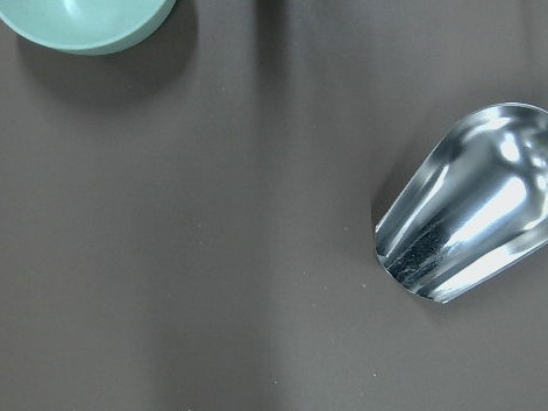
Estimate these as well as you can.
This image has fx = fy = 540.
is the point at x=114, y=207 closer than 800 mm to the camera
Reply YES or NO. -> YES
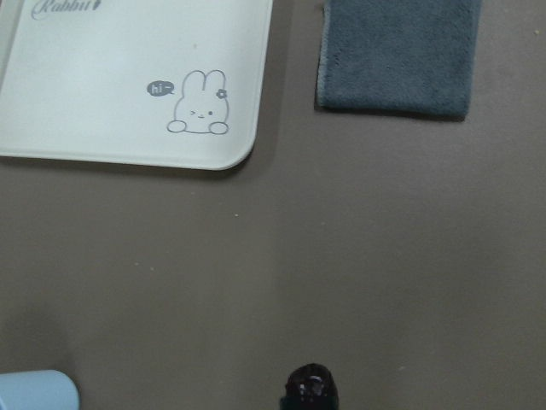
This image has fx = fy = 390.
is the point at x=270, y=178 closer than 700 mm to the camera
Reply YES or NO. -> YES
